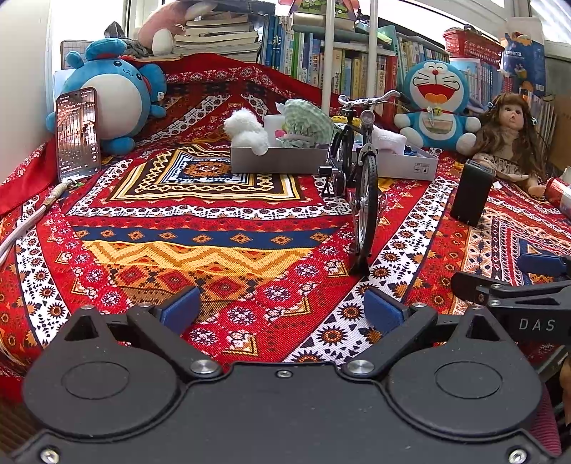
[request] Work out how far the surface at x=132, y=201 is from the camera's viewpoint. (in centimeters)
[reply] Around 26.9 centimeters
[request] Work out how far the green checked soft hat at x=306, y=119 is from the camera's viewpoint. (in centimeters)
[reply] Around 33.1 centimeters
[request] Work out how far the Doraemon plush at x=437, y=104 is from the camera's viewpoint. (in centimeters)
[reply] Around 51.2 centimeters
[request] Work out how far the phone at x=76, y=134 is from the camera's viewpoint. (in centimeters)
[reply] Around 32.1 centimeters
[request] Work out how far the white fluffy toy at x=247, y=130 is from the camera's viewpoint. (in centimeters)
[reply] Around 33.6 centimeters
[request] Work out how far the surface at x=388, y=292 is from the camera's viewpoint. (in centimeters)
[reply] Around 16.9 centimeters
